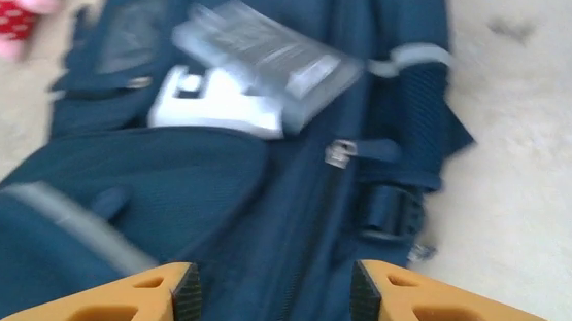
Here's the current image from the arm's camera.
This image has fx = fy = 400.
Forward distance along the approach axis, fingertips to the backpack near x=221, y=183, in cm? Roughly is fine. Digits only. 11
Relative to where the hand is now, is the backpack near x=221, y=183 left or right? left
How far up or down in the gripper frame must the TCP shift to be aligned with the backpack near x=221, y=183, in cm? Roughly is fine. down 4
